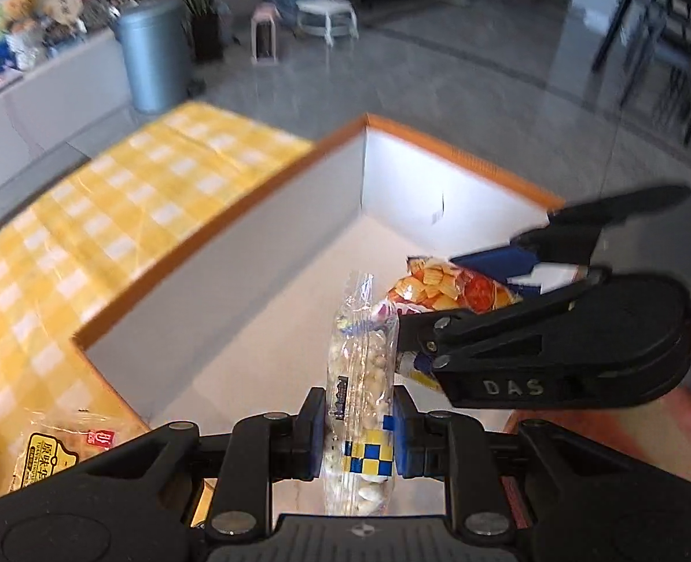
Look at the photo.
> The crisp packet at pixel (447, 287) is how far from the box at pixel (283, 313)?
~17.7 centimetres.
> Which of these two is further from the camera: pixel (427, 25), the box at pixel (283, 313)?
Pixel (427, 25).
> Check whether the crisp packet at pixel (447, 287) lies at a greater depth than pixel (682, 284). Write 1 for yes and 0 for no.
1
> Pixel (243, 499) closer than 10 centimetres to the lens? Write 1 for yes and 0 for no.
1
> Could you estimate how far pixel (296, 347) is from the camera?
~32.6 centimetres.
